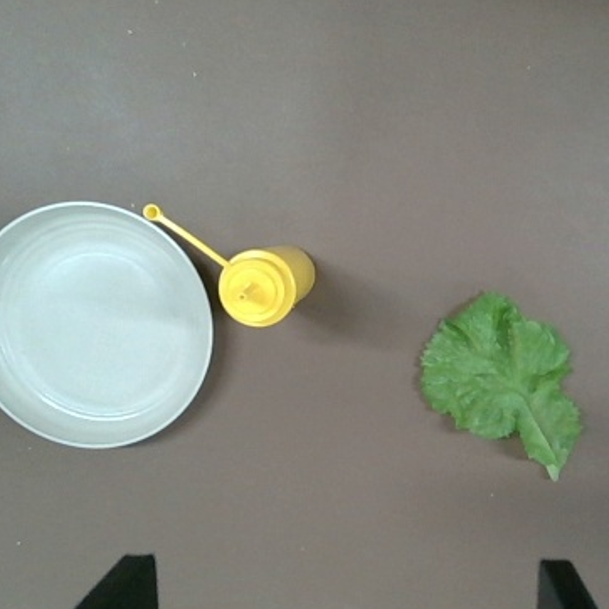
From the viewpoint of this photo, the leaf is 54.6cm away.
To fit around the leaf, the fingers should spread 14.1cm.
